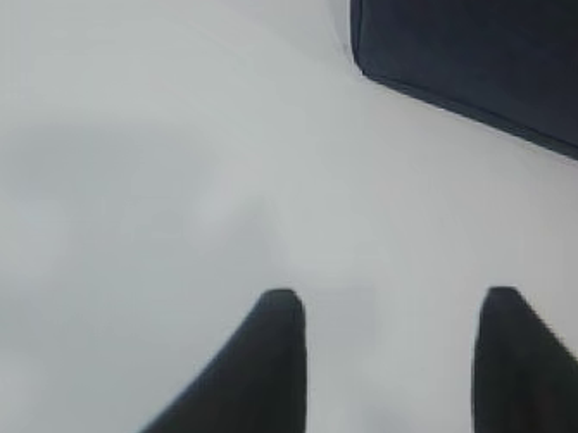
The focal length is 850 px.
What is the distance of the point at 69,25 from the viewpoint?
435 millimetres

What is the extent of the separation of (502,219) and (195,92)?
0.156 meters

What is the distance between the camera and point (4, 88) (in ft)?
1.365

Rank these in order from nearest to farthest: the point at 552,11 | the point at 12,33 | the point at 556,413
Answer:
the point at 556,413 → the point at 552,11 → the point at 12,33

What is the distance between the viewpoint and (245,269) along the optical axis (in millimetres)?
354

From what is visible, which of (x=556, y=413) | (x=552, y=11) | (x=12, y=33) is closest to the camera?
(x=556, y=413)

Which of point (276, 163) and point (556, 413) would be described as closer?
point (556, 413)

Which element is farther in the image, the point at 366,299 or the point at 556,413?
the point at 366,299

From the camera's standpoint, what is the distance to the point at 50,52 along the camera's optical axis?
427 millimetres

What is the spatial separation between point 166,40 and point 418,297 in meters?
0.185

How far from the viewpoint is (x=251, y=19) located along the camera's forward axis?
42.8 centimetres

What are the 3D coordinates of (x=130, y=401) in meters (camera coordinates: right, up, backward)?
(-0.058, -0.067, -0.331)

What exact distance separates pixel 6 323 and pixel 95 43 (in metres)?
0.147

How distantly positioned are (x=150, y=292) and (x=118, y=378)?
0.117ft

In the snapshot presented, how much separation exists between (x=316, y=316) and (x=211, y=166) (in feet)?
0.285

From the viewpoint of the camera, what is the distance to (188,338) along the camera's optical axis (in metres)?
0.341

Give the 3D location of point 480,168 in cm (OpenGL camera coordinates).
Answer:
(8.5, 2.1, -37.0)

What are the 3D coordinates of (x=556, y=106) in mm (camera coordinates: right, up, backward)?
(111, 46, -344)

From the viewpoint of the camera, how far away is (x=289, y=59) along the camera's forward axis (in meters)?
0.411

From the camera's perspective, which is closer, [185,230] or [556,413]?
[556,413]

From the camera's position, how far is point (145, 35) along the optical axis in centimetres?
42.8

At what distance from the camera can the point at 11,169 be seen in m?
0.391

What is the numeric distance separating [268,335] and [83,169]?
11.81 inches
